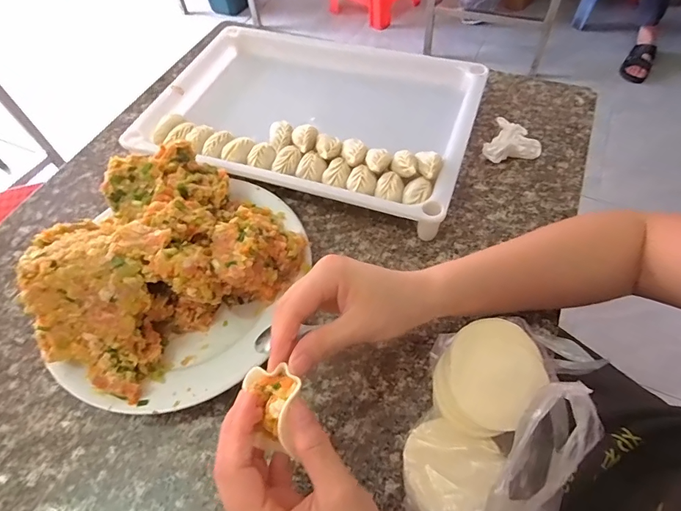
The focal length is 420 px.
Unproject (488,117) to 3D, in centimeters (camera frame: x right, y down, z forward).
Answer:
(19.0, -17.8, 53.0)

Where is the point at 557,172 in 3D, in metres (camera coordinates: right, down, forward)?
(0.249, -0.096, 0.471)

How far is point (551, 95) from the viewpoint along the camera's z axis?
0.54 m

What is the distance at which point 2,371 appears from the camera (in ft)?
1.28

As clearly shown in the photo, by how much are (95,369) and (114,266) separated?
8.4cm

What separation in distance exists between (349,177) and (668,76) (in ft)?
6.41

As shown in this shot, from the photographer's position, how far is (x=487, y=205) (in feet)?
1.49

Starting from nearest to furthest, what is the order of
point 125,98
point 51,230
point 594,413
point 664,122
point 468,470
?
point 594,413, point 468,470, point 51,230, point 664,122, point 125,98

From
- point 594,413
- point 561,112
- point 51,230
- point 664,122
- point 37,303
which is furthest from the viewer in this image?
point 664,122

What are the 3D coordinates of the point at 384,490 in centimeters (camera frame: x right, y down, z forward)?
(3.3, 17.7, 31.4)

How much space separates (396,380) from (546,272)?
15.3 cm

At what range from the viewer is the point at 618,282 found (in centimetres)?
33.5

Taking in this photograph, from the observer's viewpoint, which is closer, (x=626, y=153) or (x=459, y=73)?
(x=459, y=73)

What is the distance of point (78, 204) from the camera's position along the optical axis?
497 millimetres

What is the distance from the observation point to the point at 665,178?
145.1 cm

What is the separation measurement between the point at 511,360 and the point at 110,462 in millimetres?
323

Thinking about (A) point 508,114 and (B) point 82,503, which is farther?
(A) point 508,114

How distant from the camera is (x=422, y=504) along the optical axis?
279mm

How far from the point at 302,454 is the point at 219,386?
0.13 m

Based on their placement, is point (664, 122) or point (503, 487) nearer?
point (503, 487)

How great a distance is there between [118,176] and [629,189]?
164.5cm

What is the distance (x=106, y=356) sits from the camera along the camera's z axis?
339mm

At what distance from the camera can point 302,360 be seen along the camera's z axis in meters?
0.26
